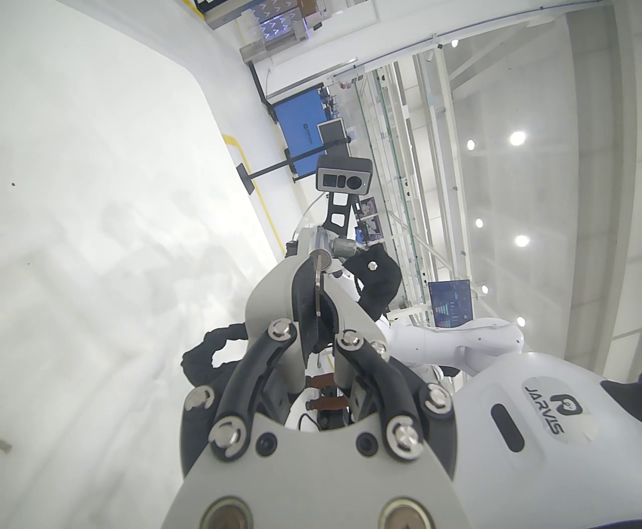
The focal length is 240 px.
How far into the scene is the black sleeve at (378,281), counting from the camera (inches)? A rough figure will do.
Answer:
around 9 inches
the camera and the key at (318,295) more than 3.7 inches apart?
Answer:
yes
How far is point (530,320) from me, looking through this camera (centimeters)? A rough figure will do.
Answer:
around 420 centimeters
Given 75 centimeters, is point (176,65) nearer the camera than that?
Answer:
yes
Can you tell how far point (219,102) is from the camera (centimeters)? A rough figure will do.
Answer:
around 248 centimeters
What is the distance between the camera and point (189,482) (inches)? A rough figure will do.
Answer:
around 2 inches
